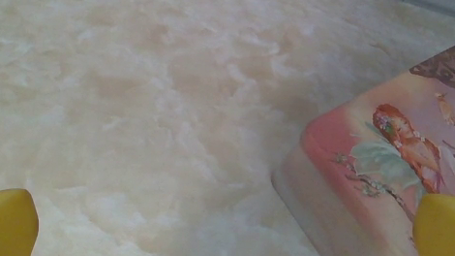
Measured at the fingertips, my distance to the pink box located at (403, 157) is 220 mm.
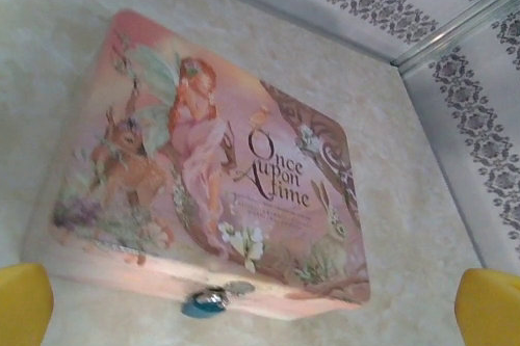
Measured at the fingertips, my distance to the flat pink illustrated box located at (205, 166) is 188 mm.
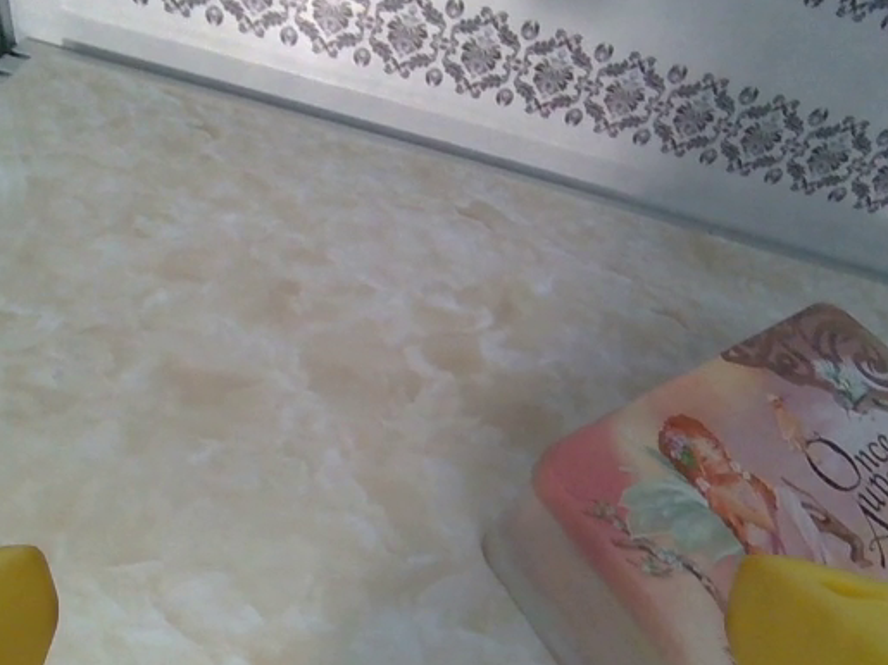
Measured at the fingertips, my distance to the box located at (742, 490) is 246 mm.
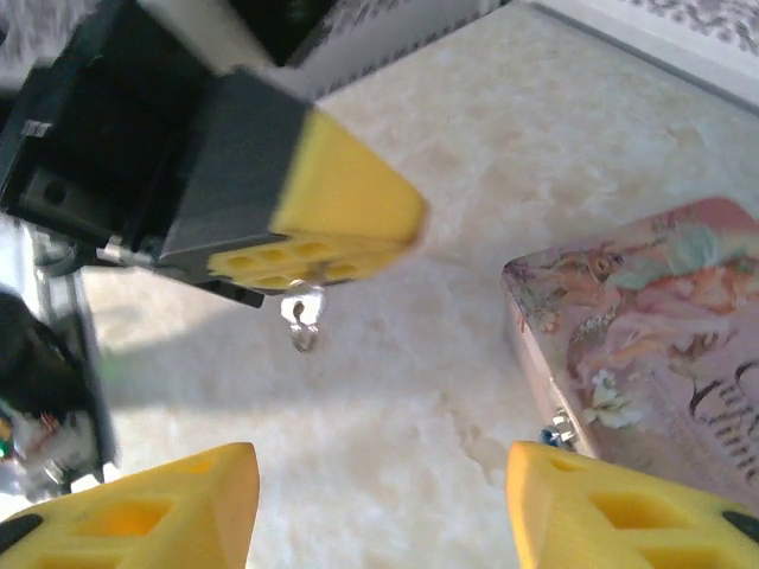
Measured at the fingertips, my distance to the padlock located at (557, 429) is 232 mm.
